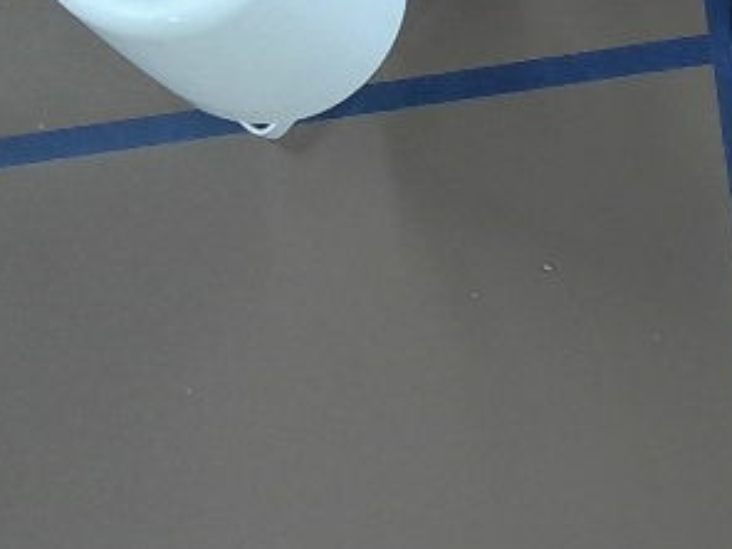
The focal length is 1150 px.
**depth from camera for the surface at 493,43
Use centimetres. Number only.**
37.8

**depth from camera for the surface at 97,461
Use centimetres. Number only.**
40.6

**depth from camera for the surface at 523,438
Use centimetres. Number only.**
37.7

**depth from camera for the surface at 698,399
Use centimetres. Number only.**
36.6

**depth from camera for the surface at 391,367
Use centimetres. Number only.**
38.6

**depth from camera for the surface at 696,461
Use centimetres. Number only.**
36.6

